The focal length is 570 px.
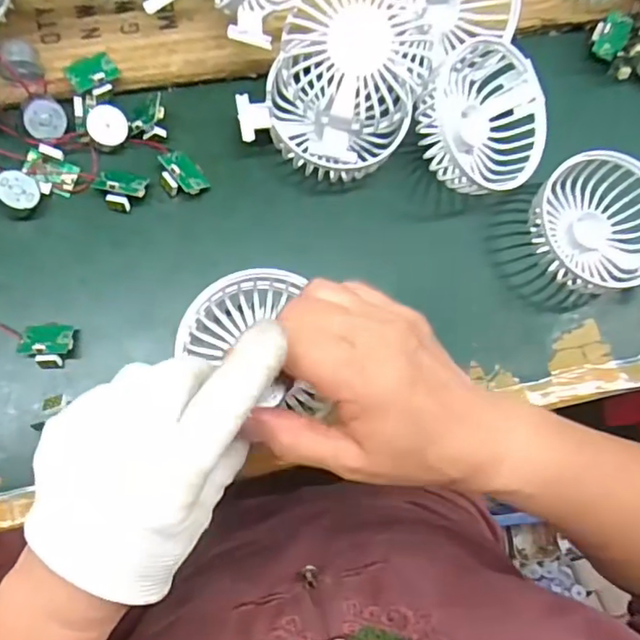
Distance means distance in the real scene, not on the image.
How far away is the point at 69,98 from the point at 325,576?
314 millimetres

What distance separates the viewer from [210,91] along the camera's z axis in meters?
0.374

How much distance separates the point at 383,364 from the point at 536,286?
0.691 feet

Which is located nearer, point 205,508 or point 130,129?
point 205,508

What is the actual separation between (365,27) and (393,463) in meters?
0.235

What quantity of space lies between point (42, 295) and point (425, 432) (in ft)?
0.797

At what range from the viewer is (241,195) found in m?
0.373

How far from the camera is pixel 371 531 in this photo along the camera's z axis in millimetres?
343

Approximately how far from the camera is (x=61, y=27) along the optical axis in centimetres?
36.5

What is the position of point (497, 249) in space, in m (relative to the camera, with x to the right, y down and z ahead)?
(0.117, -0.046, 0.393)

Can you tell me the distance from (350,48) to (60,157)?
178 mm

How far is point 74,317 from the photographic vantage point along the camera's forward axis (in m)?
0.340

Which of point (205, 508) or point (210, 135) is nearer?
point (205, 508)

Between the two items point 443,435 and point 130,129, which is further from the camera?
point 130,129

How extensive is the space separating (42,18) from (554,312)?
37.7 cm

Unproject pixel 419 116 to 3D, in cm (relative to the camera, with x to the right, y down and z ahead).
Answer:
(6.0, -12.4, 36.7)

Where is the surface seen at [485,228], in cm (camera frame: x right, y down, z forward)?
(11.1, -6.1, 39.7)

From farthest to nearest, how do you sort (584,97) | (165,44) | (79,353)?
(584,97) → (165,44) → (79,353)

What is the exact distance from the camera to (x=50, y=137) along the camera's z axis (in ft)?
1.148

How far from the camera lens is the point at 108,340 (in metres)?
0.341

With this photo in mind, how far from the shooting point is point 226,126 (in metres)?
0.374

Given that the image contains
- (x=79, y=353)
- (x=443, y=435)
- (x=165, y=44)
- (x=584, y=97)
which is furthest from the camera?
(x=584, y=97)

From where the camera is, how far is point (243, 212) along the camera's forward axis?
372 mm
